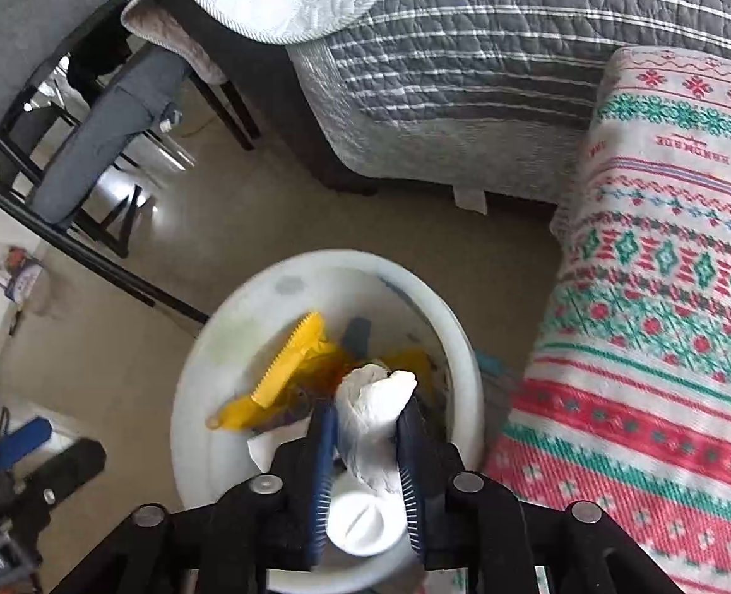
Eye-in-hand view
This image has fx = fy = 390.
The spot at pixel (181,568) to the spot at pixel (353,515), how far?
Options: 5.8 centimetres | 3.7 centimetres | 9.1 centimetres | 14.2 centimetres
Answer:
9.1 centimetres
Depth to the spot at pixel (681,324), please.
Options: 5.1 centimetres | 10.8 centimetres
Answer:
10.8 centimetres
Does the camera see the spot at pixel (583,150) from a shorter distance than the spot at pixel (353,515)?
Options: No | Yes
Answer:
No
the spot at pixel (352,218) further than 200 centimetres from cam
Options: No | Yes
Answer:
No
does the spot at pixel (594,522) sit further than 2.4 centimetres away from the lens
Options: No | Yes
Answer:
Yes
distance from the spot at pixel (681,324) to the spot at pixel (583,150)?
Options: 3.1 centimetres | 6.0 centimetres | 11.8 centimetres | 23.0 centimetres
Answer:
11.8 centimetres
How far into the scene is the spot at pixel (181,568), counting from the camera?
Options: 14.8 centimetres | 9.4 centimetres | 3.8 centimetres | 6.0 centimetres
Answer:
6.0 centimetres
